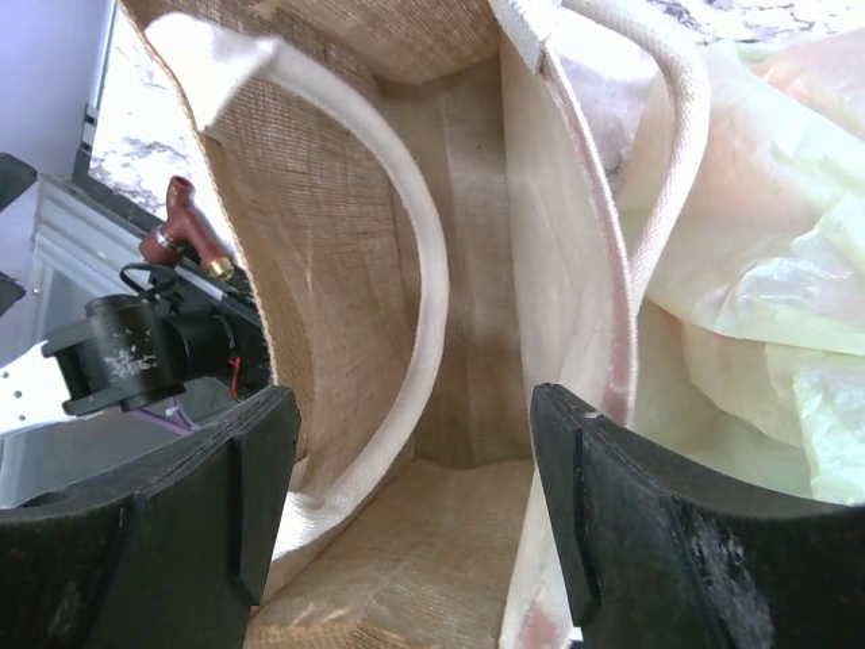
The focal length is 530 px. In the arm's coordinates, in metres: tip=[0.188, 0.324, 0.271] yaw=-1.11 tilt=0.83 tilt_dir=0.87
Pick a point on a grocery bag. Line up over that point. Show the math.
Grocery bag: at (757, 271)
Where the gripper would land: (571, 312)
Offset right in the picture ≈ 0.097 m
Offset up in the picture ≈ 0.032 m
Picture right, in the arm's axes = (cos(yaw), sin(yaw)) = (cos(-1.11), sin(-1.11)) = (0.445, -0.896)
Picture up, in the arm's axes = (-sin(yaw), cos(yaw)) = (0.896, 0.445)
Move = offset right × picture right + offset up × picture up = 0.097 × (0.445, -0.896) + 0.032 × (0.896, 0.445) = (0.072, -0.073) m
Target = tip + move = (0.188, 0.324) + (0.072, -0.073) = (0.260, 0.251) m
Distance to move = √(0.072² + (-0.073)²) = 0.103 m
Lined up before the move (within 0.02 m)? 0.103 ≥ 0.02, so no
